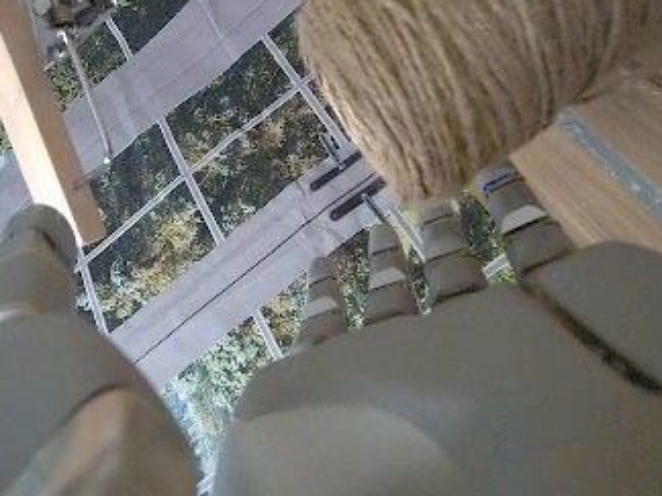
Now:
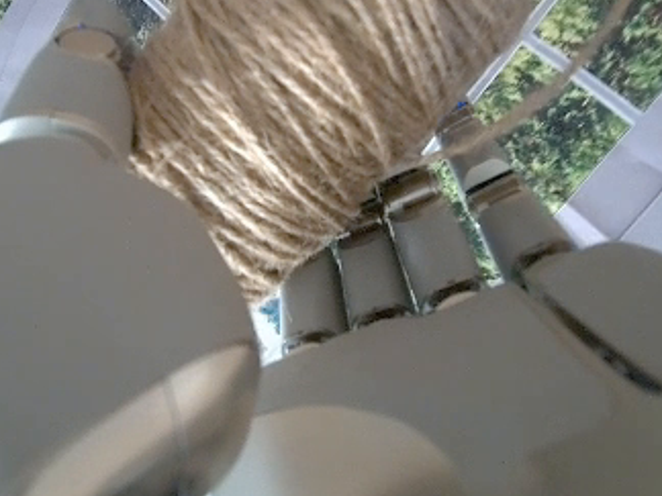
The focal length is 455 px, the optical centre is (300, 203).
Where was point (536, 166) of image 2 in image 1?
hidden
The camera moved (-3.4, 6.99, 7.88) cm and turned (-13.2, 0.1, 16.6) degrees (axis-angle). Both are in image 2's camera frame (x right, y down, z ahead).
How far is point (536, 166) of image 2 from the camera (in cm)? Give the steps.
In image 1: hidden, so can't triangulate
Estimated depth ≈ 40.7 cm
